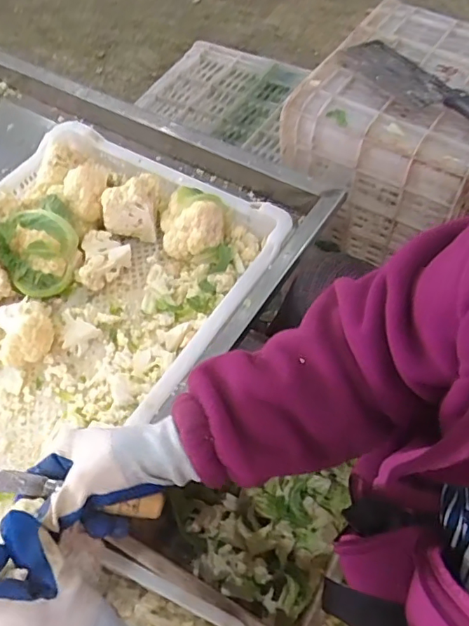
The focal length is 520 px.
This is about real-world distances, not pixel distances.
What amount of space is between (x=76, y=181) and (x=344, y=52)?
427 millimetres

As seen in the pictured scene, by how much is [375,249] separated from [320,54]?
1148mm

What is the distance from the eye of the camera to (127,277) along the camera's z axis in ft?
2.31

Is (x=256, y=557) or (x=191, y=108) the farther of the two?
(x=191, y=108)

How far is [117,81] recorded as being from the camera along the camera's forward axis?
158.6 centimetres

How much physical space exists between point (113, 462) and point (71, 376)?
0.27 metres

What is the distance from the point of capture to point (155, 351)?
0.61 m

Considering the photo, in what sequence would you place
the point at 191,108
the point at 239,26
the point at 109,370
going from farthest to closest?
1. the point at 239,26
2. the point at 191,108
3. the point at 109,370

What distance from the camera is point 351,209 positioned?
775mm

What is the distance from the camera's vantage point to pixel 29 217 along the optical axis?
677mm

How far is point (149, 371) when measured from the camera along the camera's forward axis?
0.61 meters

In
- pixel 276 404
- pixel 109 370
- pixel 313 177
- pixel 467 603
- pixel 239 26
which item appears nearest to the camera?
pixel 467 603

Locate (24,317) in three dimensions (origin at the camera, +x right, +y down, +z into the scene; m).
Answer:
(-0.244, 0.005, 0.612)

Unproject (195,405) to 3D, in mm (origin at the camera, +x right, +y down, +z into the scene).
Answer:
(-30, 72, 402)

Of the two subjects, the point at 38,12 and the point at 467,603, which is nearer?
the point at 467,603

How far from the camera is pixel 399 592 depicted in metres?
0.42

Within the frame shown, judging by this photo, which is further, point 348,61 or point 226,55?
point 226,55

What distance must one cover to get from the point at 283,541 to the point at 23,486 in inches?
18.86

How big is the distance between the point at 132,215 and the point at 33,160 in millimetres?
207

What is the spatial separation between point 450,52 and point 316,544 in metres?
0.74

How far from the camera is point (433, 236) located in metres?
0.38

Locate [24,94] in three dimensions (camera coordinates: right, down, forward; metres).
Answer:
(-0.372, -0.386, 0.936)

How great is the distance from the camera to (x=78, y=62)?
5.465ft
